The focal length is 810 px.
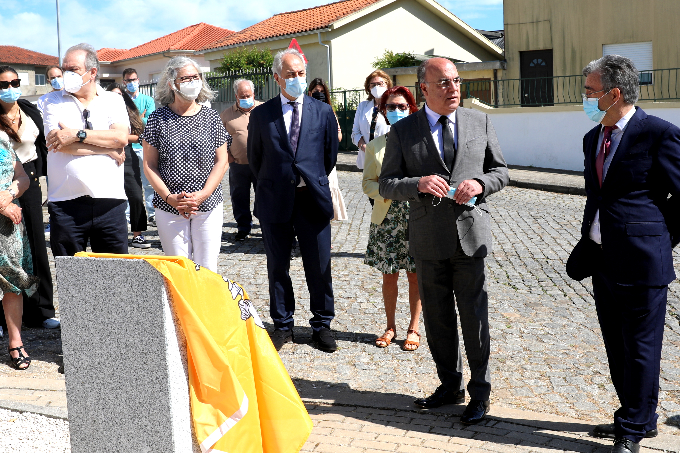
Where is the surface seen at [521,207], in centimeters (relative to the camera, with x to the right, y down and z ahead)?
(321, -34, 1423)

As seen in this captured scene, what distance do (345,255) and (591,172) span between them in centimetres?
575

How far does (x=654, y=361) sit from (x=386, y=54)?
90.1 feet

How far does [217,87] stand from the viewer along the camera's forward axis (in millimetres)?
25574

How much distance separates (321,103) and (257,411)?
3574mm

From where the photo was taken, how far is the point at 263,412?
3.31 meters

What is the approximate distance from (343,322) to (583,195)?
10.3 m

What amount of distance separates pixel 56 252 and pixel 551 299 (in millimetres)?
4433

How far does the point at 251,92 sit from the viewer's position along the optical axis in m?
10.1

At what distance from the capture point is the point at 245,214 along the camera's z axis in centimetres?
1058

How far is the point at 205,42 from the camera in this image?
52.5 meters

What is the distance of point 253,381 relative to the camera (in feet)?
10.7

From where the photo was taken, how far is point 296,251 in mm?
9795

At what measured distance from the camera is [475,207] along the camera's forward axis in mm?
4621

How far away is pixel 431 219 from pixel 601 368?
6.46 ft

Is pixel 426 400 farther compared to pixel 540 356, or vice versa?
pixel 540 356

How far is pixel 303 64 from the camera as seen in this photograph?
611 cm

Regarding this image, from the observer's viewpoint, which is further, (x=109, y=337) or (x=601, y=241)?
(x=601, y=241)

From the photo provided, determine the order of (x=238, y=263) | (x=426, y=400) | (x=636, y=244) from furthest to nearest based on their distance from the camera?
(x=238, y=263) → (x=426, y=400) → (x=636, y=244)

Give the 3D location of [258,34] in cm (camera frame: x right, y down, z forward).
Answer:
(-370, -868, 3647)

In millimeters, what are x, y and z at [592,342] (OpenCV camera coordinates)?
(1959, 904, 6264)

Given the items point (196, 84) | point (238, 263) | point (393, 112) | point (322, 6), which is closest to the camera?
point (196, 84)

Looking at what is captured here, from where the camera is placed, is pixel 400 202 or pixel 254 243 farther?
pixel 254 243
